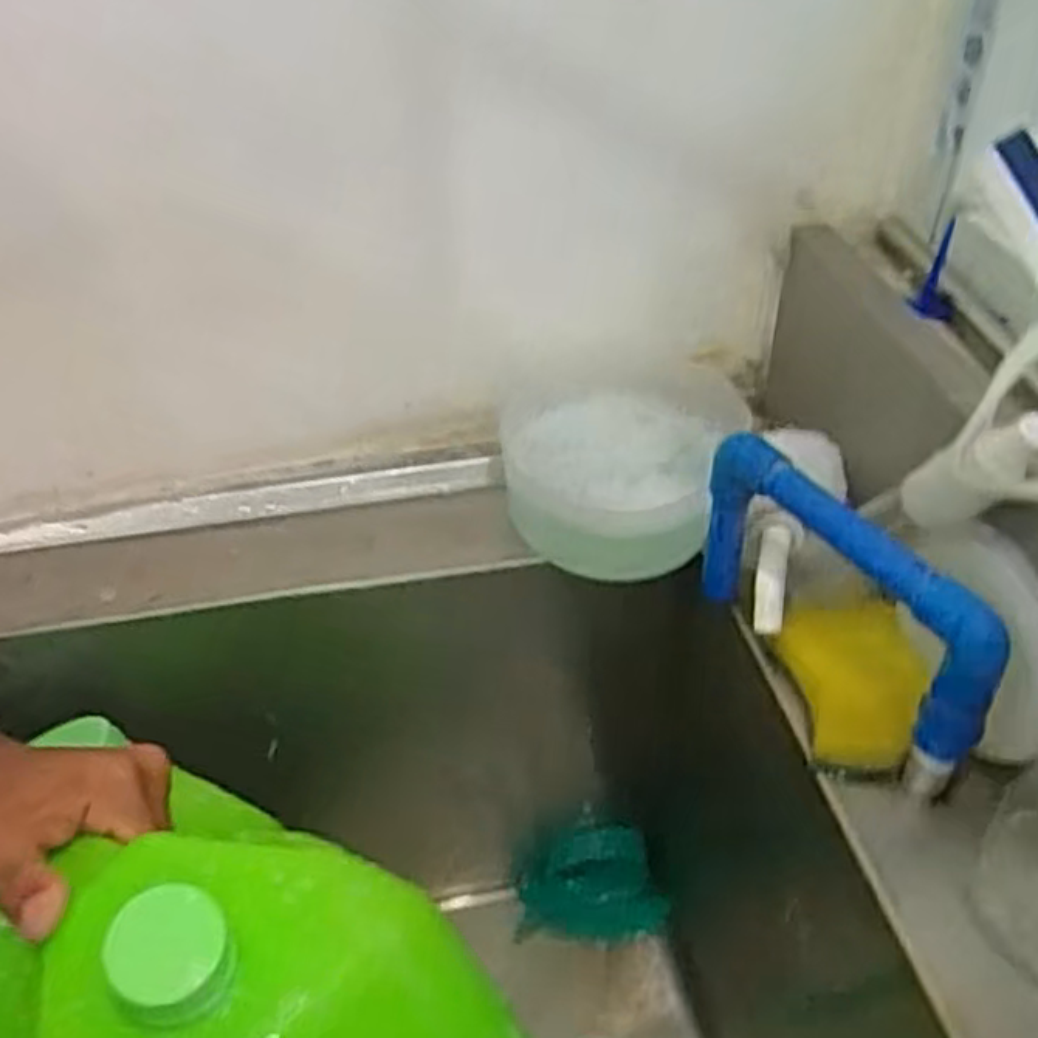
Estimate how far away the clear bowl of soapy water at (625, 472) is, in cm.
64.8
